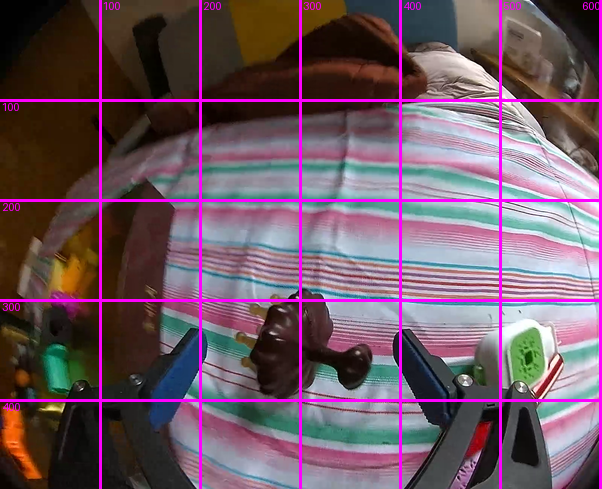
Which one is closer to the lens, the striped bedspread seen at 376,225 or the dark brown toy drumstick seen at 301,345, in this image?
the dark brown toy drumstick

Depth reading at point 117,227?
24.0 cm

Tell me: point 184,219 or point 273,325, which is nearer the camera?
point 273,325

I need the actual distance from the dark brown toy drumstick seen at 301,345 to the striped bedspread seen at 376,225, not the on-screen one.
11.9 cm

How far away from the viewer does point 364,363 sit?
10.0 cm

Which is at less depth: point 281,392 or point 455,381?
point 455,381

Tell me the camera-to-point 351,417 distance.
12.3 cm

